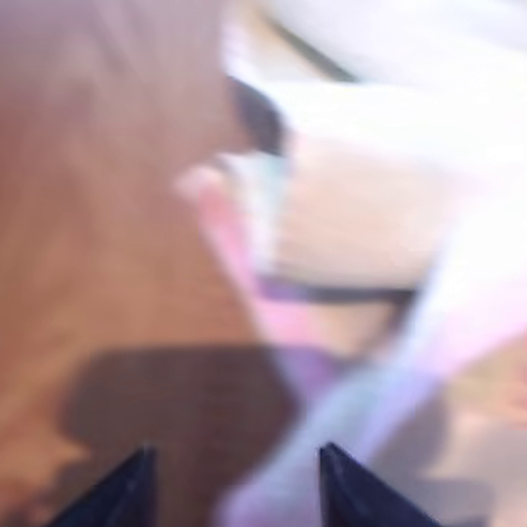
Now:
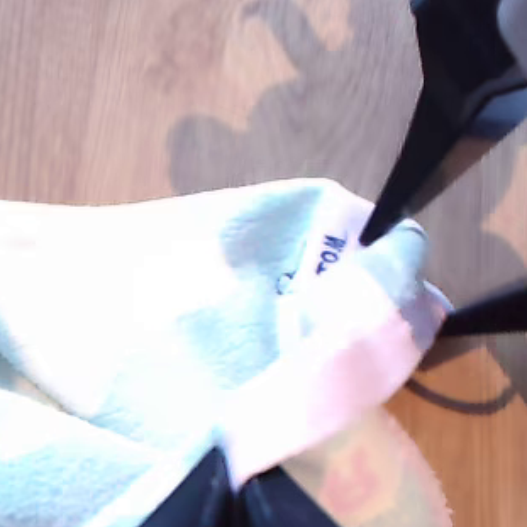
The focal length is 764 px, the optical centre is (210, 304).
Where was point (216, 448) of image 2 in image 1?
moved
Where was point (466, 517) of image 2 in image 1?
out of view
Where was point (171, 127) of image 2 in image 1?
out of view
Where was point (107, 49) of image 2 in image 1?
out of view
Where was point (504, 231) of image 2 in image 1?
out of view
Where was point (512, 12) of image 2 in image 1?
out of view
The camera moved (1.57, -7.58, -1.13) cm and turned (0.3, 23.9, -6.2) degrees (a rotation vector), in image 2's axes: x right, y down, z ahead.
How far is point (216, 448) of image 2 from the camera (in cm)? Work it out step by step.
Match in image 1: it moved, so can't triangulate
Depth by eye ≈ 13.0 cm
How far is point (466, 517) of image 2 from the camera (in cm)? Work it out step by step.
Match in image 1: out of view, so can't triangulate
Depth by eye ≈ 24.7 cm
